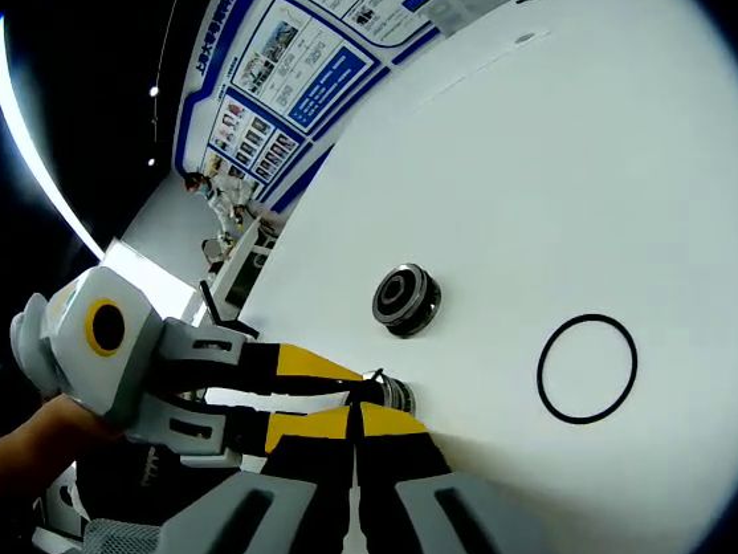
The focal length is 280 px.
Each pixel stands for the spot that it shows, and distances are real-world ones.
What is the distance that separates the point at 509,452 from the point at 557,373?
0.037m

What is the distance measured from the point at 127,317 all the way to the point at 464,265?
0.193 metres

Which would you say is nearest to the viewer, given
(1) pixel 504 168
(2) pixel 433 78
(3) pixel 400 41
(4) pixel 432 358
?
(4) pixel 432 358

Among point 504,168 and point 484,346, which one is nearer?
point 484,346

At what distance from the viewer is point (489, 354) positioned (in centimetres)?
12.1

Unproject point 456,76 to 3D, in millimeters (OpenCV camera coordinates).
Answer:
(153, -337, 369)

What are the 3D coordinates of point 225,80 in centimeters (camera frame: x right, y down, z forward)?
(-141.0, -198.5, 203.2)

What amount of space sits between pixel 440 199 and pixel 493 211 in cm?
6.4

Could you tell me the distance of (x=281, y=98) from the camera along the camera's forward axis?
2.204 meters

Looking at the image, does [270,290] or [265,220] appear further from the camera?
[265,220]

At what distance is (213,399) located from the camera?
449 millimetres

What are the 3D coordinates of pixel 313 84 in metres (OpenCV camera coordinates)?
(-0.471, -1.707, 2.023)

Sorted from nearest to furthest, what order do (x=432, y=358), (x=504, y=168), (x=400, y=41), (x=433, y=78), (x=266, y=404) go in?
(x=432, y=358), (x=504, y=168), (x=266, y=404), (x=433, y=78), (x=400, y=41)

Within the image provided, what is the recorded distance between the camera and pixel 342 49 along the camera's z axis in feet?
5.489

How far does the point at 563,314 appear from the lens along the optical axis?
10.0cm

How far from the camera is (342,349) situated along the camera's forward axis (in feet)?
0.713

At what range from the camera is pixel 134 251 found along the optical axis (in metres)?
3.014

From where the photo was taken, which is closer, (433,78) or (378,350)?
(378,350)

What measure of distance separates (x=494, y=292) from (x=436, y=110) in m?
0.326

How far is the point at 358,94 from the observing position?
2051mm

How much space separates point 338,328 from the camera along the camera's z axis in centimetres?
24.1

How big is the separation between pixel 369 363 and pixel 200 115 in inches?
142.65

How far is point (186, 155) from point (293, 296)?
13.597 feet
